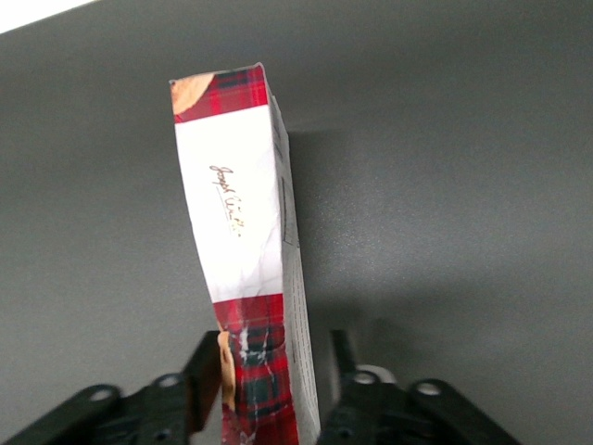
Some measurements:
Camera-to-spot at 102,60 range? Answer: 25.6 centimeters
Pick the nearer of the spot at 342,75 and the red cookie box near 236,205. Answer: The red cookie box near 236,205
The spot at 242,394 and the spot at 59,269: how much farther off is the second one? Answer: 11.7 centimeters
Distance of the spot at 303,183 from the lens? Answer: 22.6 centimeters
